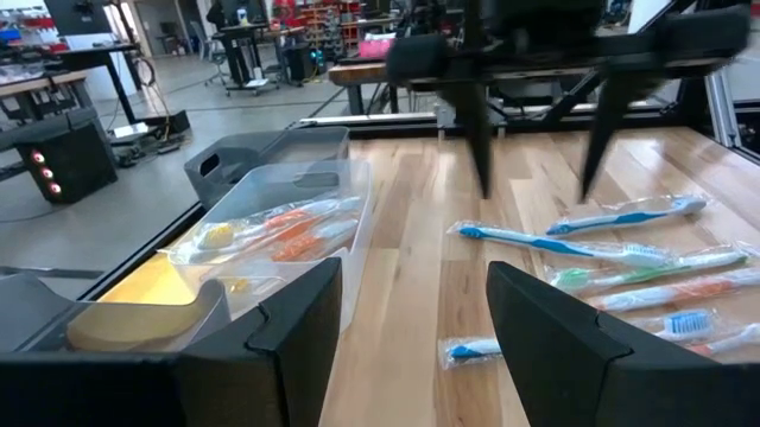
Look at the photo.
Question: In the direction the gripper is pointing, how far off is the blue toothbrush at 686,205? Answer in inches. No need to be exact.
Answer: Approx. 12in.

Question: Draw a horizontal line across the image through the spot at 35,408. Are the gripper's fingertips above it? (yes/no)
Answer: Yes.

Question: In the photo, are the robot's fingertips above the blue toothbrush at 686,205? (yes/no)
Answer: No.

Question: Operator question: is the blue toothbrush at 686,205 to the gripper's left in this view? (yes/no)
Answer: no

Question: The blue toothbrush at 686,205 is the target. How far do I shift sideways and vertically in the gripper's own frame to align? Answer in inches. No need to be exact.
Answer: Right 13in, down 3in.

